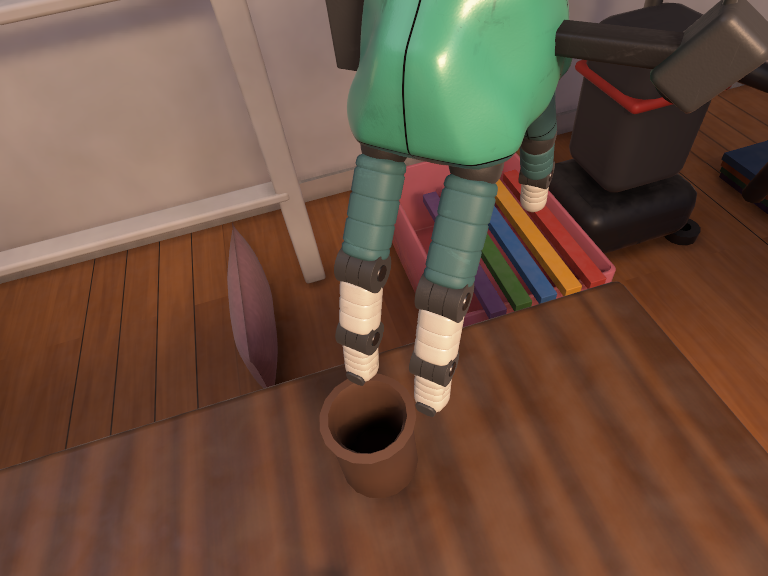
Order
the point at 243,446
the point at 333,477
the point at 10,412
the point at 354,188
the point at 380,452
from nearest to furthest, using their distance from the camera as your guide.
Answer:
the point at 354,188, the point at 380,452, the point at 333,477, the point at 243,446, the point at 10,412

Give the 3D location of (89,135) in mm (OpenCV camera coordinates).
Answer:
(-923, -478, 1535)

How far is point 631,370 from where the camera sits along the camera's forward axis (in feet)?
1.558

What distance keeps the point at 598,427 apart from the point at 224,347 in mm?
1259

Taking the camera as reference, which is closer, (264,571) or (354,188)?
(354,188)

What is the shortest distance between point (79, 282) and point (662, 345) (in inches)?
73.60

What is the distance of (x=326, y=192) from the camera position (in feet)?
6.302

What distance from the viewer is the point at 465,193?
169 mm

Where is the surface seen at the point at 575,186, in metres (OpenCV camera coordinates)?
(0.596, -0.316, 1.524)

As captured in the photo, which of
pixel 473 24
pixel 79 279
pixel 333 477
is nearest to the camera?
pixel 473 24

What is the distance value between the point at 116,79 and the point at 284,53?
0.499 m

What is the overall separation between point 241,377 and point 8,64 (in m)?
1.071

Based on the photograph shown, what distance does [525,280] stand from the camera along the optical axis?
1.171 m

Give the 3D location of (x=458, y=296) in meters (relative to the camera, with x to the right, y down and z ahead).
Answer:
(0.027, 0.003, 0.179)

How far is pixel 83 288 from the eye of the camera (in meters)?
1.735

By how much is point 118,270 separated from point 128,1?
34.95 inches

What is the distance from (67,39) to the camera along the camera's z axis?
1341 millimetres

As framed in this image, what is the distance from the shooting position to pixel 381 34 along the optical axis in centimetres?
14.7

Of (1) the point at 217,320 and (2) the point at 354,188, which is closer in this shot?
(2) the point at 354,188

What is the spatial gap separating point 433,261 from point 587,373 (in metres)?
0.361

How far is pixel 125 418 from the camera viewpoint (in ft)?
4.502

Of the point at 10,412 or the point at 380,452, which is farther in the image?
the point at 10,412

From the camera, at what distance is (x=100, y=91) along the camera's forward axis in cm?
145.6
